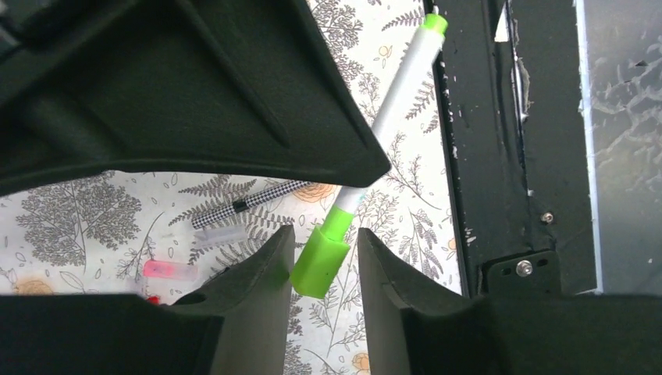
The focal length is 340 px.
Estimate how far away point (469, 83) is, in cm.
27.8
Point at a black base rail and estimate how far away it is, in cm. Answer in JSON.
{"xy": [500, 156], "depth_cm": 28.9}
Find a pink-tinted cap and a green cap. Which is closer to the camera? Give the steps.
Pink-tinted cap: at (170, 270), depth: about 27.2 cm
Green cap: at (320, 262), depth: about 12.6 cm
Compare the depths: 12.6 < 27.2
Answer: green cap
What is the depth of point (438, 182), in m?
0.287
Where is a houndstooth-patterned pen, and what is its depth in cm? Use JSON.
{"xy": [250, 203], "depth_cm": 26.3}
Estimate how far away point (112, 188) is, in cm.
25.9
